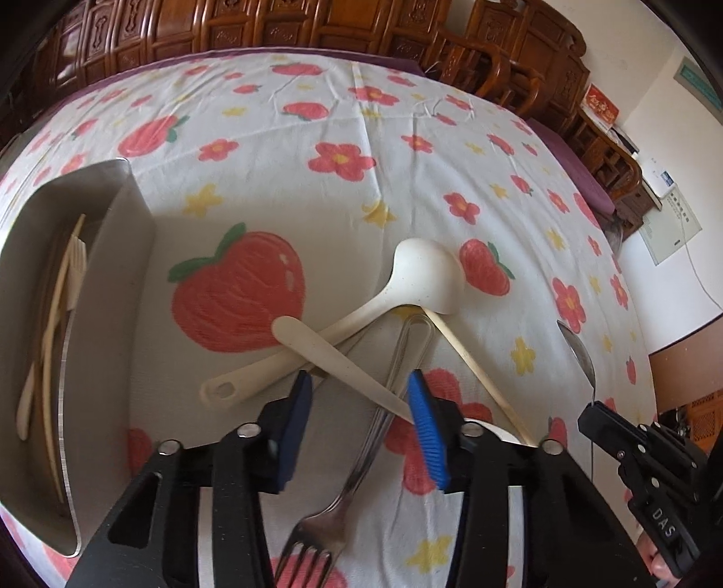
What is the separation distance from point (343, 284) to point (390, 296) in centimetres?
2.9

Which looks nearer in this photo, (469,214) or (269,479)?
(269,479)

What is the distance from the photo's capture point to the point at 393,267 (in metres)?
0.160

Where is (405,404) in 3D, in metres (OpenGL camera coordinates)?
(0.023, -0.050, -0.138)

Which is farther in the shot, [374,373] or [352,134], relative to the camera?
[352,134]

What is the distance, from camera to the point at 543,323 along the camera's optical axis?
188mm

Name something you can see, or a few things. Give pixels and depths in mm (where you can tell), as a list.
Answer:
- wooden chopstick (476, 368): 155 mm
- cream fork (75, 272)
- metal fork (362, 457): 123 mm
- cream small spoon (335, 358): 131 mm
- table (407, 149): 239 mm

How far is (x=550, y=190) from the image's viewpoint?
30.4 cm

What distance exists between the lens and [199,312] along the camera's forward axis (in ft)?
0.435

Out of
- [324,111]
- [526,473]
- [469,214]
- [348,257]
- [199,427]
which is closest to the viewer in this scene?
[526,473]

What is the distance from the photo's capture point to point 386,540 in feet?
0.345

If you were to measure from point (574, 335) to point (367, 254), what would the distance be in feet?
0.644

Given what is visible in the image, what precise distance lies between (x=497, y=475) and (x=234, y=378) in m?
0.117

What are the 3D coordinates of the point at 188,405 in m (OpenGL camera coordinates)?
(-0.085, -0.048, -0.112)

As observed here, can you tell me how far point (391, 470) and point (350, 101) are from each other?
1.178ft

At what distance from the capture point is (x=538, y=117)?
89.1 cm

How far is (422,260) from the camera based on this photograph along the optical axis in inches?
6.03

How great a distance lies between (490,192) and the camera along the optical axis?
244 millimetres
